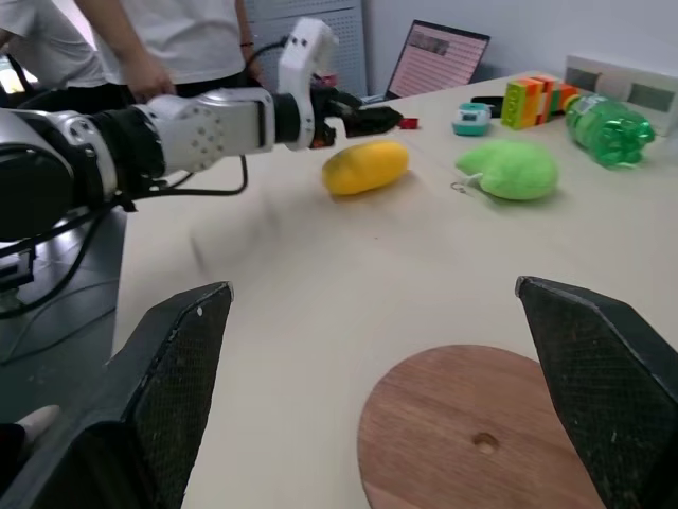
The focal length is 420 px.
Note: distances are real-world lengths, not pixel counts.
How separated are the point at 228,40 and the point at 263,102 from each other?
0.86 m

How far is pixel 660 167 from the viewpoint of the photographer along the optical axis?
1.621ft

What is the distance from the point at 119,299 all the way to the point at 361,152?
0.987 feet

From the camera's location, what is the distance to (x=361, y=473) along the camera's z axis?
22.5cm

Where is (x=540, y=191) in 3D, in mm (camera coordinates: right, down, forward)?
(214, -65, 432)

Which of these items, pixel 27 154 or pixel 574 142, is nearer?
pixel 27 154

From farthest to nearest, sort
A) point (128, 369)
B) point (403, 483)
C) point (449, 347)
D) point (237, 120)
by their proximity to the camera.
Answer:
point (237, 120)
point (449, 347)
point (403, 483)
point (128, 369)

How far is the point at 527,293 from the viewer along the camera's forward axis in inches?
3.85

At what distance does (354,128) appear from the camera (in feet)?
1.50

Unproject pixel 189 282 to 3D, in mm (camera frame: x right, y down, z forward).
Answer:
(-138, 27, 390)

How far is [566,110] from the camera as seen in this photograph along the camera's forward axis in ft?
1.99

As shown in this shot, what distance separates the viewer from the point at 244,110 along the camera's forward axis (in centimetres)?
37.2

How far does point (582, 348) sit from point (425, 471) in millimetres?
176

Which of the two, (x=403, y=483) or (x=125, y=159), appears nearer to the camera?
(x=403, y=483)

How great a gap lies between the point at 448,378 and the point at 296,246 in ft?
0.70

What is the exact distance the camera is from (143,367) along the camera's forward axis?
0.06m

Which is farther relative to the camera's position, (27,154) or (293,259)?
(293,259)

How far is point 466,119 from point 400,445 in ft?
1.68

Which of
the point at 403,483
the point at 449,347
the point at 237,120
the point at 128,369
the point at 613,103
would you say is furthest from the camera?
the point at 613,103

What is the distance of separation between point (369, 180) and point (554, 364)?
1.346 feet

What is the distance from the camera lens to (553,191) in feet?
1.54

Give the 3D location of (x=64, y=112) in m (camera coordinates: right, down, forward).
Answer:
(-0.194, -0.100, 0.291)

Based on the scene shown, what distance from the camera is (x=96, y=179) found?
29.3 centimetres
